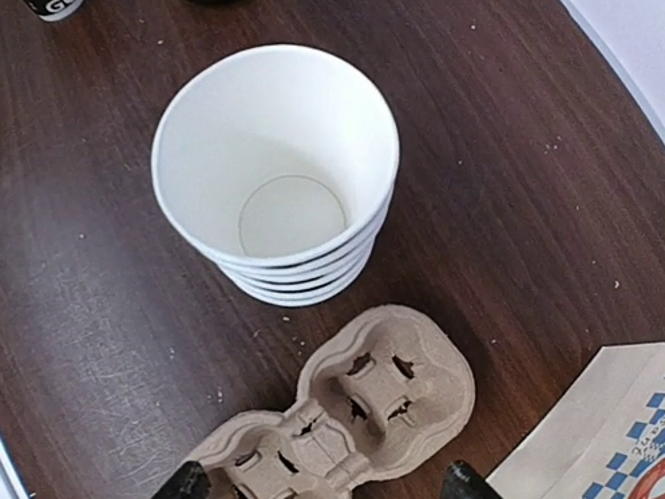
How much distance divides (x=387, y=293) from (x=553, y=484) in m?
0.185

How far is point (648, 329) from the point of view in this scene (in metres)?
0.348

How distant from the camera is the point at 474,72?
389 millimetres

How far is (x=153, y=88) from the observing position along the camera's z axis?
36.7 centimetres

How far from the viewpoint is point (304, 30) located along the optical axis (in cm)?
38.8

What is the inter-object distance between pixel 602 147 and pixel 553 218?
104 millimetres

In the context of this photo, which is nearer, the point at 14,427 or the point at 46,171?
the point at 14,427

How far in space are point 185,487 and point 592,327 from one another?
1.208 feet

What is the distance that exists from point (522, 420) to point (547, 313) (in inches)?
3.54

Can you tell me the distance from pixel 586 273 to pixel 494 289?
9.4 cm

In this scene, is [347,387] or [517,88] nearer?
[347,387]

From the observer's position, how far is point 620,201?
37.2 cm

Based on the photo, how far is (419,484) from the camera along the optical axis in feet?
1.025

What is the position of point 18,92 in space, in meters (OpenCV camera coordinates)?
(-0.315, -0.158, 0.362)

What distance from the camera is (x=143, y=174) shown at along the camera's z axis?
0.350 m

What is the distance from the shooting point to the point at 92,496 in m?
0.293

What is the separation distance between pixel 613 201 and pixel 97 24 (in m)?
0.538

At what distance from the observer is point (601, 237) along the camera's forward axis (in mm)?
363

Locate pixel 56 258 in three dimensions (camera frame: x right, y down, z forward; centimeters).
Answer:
(-23.0, 0.8, 33.1)

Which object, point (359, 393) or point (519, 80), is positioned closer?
point (359, 393)

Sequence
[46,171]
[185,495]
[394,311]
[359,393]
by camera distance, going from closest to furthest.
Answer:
1. [185,495]
2. [394,311]
3. [359,393]
4. [46,171]

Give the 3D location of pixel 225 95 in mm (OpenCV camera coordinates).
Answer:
(-43, -62, 172)

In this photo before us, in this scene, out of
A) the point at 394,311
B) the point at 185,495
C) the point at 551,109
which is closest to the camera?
the point at 185,495
